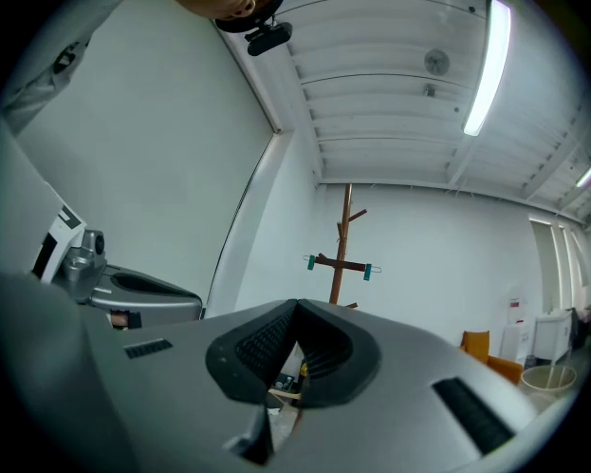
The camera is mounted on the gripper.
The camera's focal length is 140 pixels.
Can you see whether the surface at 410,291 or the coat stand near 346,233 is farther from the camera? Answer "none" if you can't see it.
The surface at 410,291 is deeper.
